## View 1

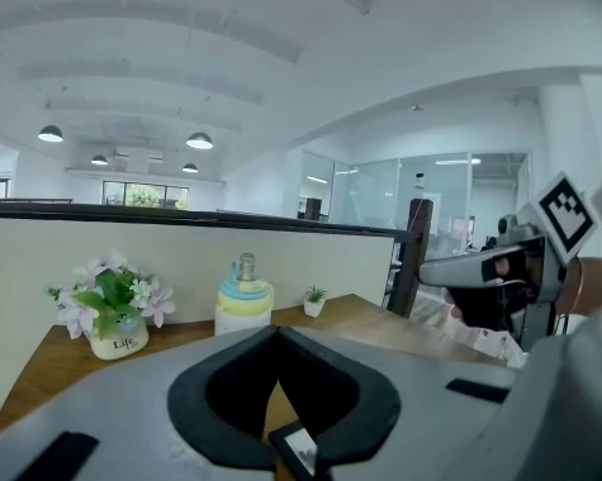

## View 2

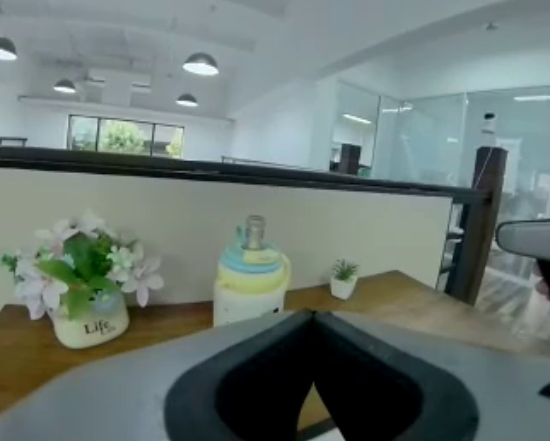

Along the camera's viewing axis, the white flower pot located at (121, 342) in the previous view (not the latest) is 0.24m out.
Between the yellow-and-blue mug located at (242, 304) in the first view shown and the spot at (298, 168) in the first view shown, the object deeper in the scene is the spot at (298, 168) in the first view shown.
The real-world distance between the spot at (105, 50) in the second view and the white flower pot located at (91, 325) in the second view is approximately 5.76m.
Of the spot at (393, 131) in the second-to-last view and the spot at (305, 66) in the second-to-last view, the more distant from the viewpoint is the spot at (393, 131) in the second-to-last view.
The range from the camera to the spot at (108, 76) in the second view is 4.29m.
